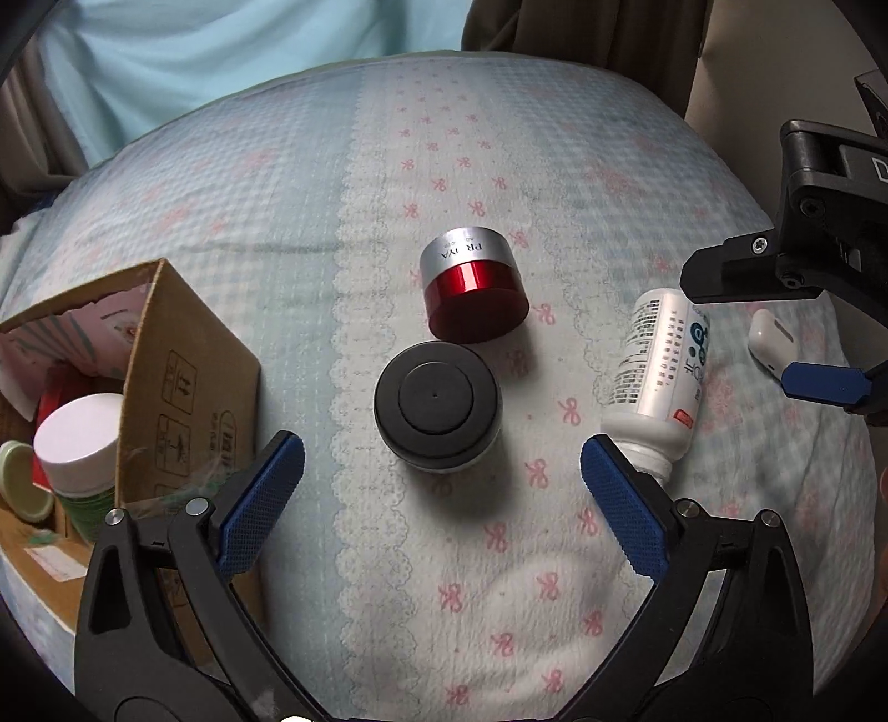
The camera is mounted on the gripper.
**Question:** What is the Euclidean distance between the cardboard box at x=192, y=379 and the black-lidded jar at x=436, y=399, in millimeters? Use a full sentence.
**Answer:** Between the cardboard box at x=192, y=379 and the black-lidded jar at x=436, y=399, the distance is 106 millimeters.

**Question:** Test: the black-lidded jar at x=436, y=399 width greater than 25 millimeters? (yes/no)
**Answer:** yes

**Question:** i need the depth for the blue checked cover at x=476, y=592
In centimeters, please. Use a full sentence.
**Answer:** The blue checked cover at x=476, y=592 is at a depth of 12.9 centimeters.

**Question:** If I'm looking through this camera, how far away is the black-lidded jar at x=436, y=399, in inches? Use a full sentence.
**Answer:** Measured from the camera, the black-lidded jar at x=436, y=399 is 5.0 inches away.

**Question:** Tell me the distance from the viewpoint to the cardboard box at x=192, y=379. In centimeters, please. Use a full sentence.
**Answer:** The depth of the cardboard box at x=192, y=379 is 11.8 centimeters.

